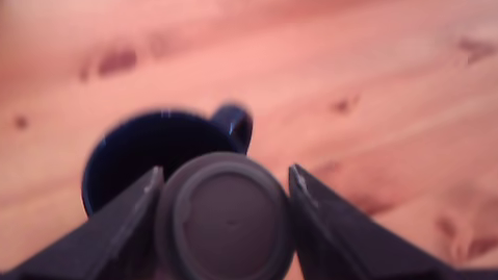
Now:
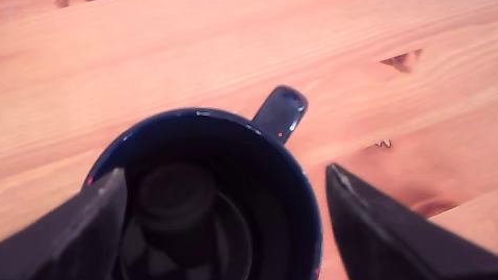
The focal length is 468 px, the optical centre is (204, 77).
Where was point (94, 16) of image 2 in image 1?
[106, 87]
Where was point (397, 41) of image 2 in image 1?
[339, 92]
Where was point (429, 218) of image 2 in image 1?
[372, 216]
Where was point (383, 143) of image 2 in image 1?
[332, 164]
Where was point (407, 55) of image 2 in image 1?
[347, 102]
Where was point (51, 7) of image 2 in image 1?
[74, 83]
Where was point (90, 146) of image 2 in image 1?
hidden
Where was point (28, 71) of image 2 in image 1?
[56, 126]
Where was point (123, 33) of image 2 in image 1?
[127, 97]
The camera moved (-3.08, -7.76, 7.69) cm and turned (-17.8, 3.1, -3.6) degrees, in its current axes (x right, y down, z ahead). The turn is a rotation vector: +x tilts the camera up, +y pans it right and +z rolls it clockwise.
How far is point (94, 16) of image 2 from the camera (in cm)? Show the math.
Match in image 1: (106, 87)
Lens distortion: small
With the camera's turn undone = (106, 87) rotated by (17.8, -3.1, 3.6) degrees = (78, -71)
Shift in y = -71 - 16 = -87 px
Pixels from centre = -71 - 77 = -148 px
Depth = (focal length * move down - pixels from centre * move ahead) / shift = (468 * (-7.76) - (-148) * 7.69) / (-87) = (-3631.68 - (-1138.12)) / (-87) = -2493.56 / (-87) = 28.7 cm
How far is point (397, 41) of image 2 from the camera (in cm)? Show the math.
Match in image 1: (339, 92)
Lens distortion: small
With the camera's turn undone = (339, 92) rotated by (17.8, -3.1, 3.6) degrees = (320, -48)
Shift in y = -48 - 41 = -89 px
Pixels from centre = -48 - 77 = -125 px
Depth = (focal length * move down - pixels from centre * move ahead) / shift = (468 * (-7.76) - (-125) * 7.69) / (-89) = (-3631.68 - (-961.25)) / (-89) = -2670.43 / (-89) = 30.0 cm
